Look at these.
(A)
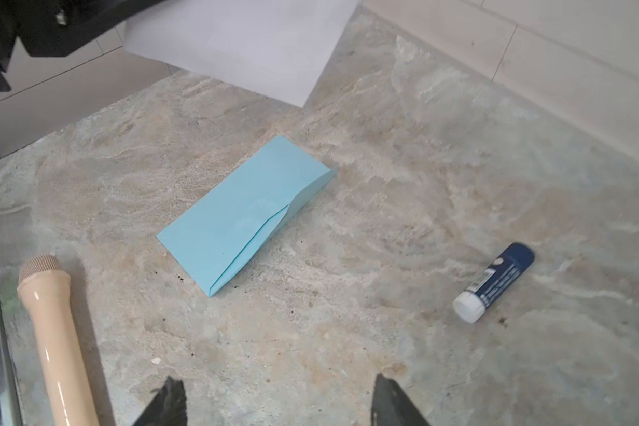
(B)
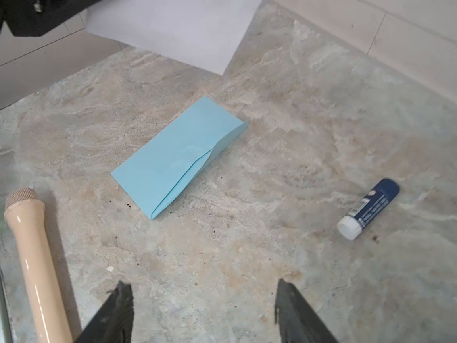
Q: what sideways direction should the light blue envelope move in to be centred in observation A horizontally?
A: right
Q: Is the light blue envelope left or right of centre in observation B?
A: left
